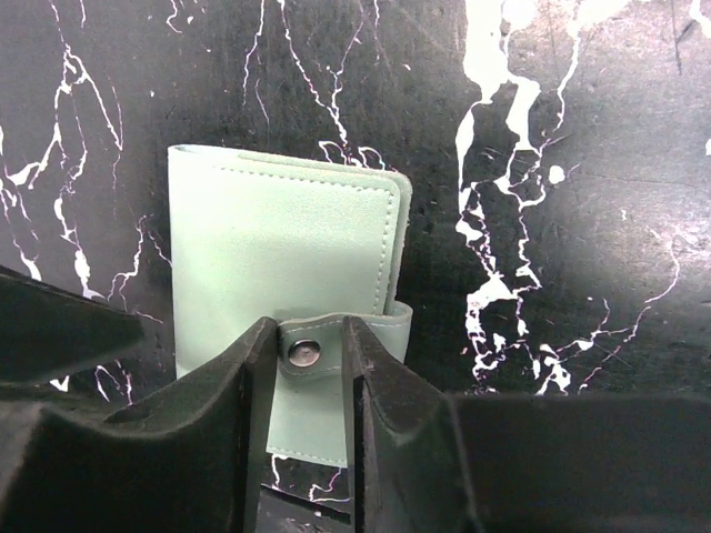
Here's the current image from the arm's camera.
Could you estimate how far the spot at pixel 643,116 is from the camera?
1. 225 mm
2. 124 mm
-> 2
Depth of the spot at pixel 530,297 from the viewer?
1. 147 mm
2. 263 mm
-> 1
which one is more distant the spot at pixel 234,492 or the spot at pixel 564,260
1. the spot at pixel 234,492
2. the spot at pixel 564,260
-> 2
What distance separates the spot at pixel 97,127 from the camera?
1. 179 mm
2. 325 mm
3. 99 mm
4. 55 mm
-> 1
How much distance separates the camera from the spot at pixel 573,302?
1. 23 mm
2. 144 mm
3. 78 mm
4. 43 mm
-> 2
What's the camera depth reading for the spot at pixel 389,133?
1. 146 mm
2. 96 mm
-> 1
